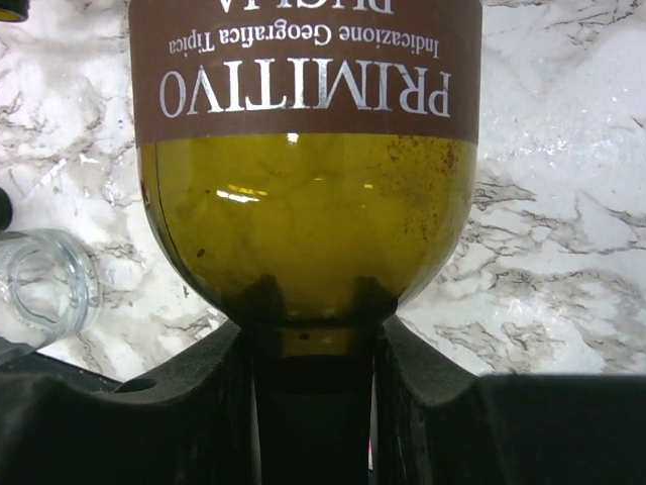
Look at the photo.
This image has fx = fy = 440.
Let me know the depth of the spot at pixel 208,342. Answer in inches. around 3.9 in
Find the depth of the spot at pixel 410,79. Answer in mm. around 69 mm
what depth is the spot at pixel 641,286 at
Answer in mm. around 241 mm
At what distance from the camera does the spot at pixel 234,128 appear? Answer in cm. around 6.8 cm
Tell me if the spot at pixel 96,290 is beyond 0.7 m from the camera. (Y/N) N
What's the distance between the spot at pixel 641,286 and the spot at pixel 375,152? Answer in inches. around 9.7 in
